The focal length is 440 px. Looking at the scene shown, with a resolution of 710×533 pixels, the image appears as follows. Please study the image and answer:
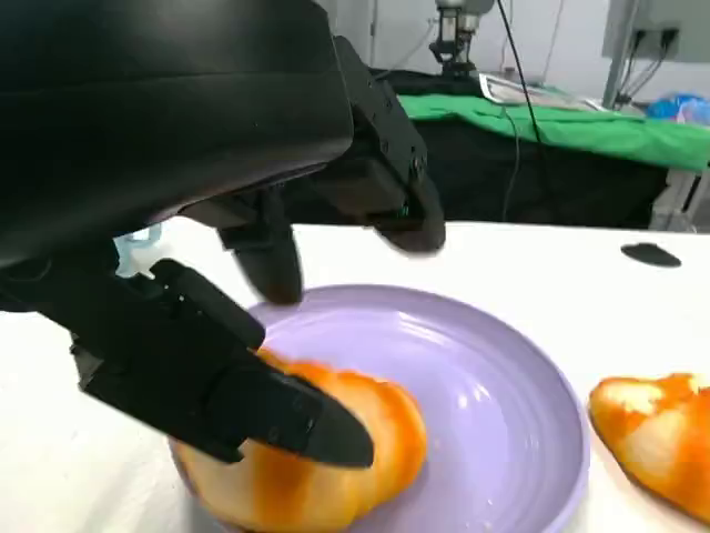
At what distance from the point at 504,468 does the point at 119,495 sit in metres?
0.171

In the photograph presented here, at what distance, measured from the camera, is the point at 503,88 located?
40.57 inches

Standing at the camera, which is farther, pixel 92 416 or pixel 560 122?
pixel 560 122

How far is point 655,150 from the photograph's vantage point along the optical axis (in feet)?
2.316

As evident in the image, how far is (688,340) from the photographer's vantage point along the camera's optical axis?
32.2 cm

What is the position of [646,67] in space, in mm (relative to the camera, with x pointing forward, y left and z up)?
(1185, -782, 554)

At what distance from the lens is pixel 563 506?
159 millimetres

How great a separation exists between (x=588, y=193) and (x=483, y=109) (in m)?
0.235

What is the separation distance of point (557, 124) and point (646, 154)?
0.492 ft

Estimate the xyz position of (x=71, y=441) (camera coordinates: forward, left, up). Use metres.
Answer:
(0.208, 0.139, -0.084)

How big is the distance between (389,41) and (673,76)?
3.480ft

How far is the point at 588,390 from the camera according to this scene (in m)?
0.265

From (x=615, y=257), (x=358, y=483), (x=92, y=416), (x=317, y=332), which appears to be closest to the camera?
(x=358, y=483)

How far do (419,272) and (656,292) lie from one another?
0.700 feet

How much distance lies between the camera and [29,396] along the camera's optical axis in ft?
0.762

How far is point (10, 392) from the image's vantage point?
0.234 m

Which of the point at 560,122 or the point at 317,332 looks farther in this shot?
the point at 560,122

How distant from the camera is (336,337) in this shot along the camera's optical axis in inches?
11.29

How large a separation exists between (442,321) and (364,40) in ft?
5.920

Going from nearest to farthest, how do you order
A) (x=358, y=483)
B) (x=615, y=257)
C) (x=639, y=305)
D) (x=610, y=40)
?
(x=358, y=483), (x=639, y=305), (x=615, y=257), (x=610, y=40)

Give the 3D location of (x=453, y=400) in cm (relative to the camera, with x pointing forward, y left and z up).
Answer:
(24.6, -5.2, -7.5)

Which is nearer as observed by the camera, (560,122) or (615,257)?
(615,257)

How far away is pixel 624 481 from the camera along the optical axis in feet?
0.676
